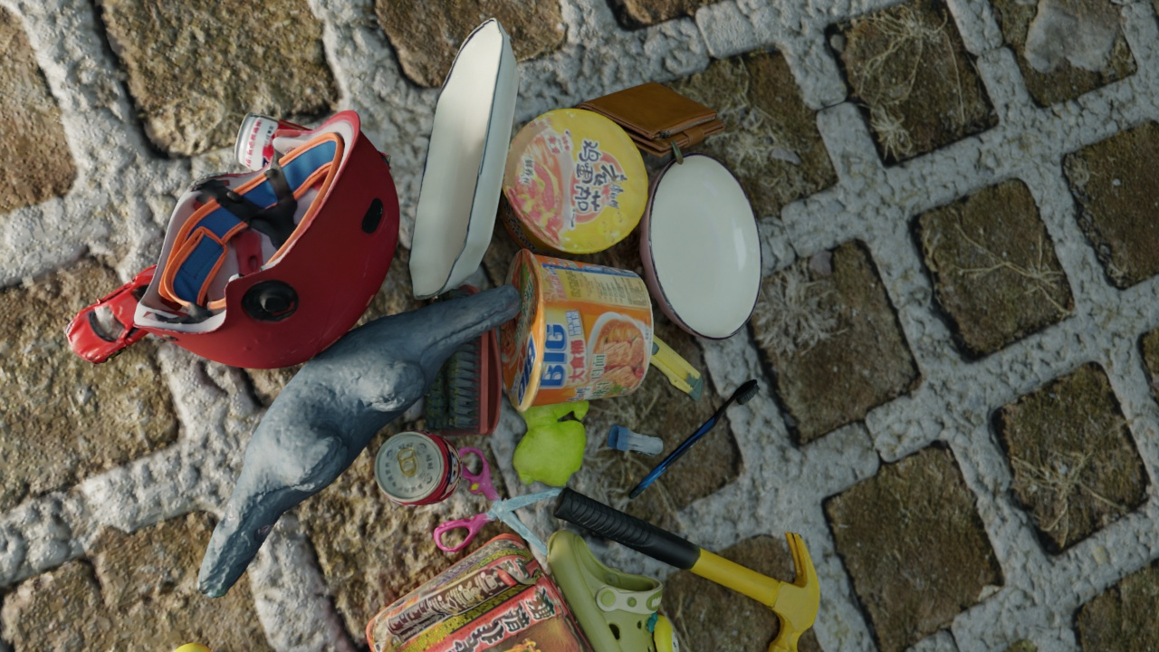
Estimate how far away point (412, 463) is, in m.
0.71
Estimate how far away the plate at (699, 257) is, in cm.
85.3
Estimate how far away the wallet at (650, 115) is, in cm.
84.0
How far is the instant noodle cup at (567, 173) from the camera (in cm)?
81.5
